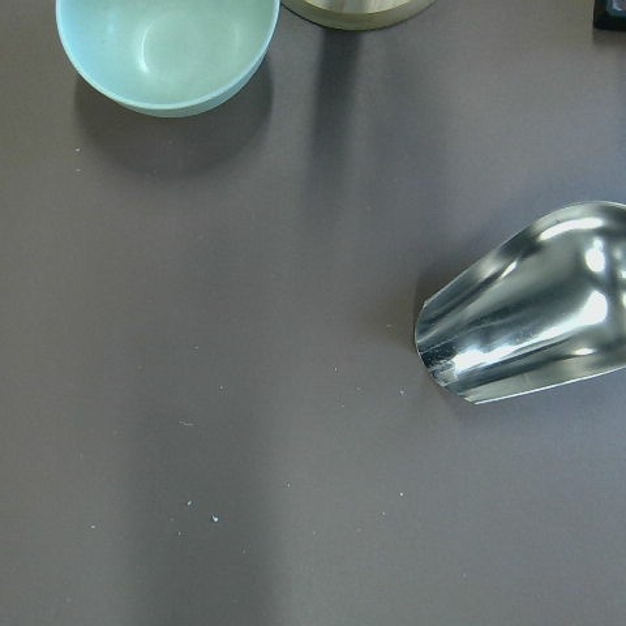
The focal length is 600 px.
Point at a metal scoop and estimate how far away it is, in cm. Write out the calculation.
Location: (565, 305)
Edge pixels: (526, 228), (565, 382)
Size in the image = sqrt((565 - 526)^2 + (382 - 228)^2) = 159 px
Real size: about 9.6 cm
Depth = focal length * real size / size in the image = 600 * 9.6 / 159 = 36.2 cm
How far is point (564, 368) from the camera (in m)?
0.364
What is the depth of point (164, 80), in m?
0.405
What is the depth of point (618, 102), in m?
0.387
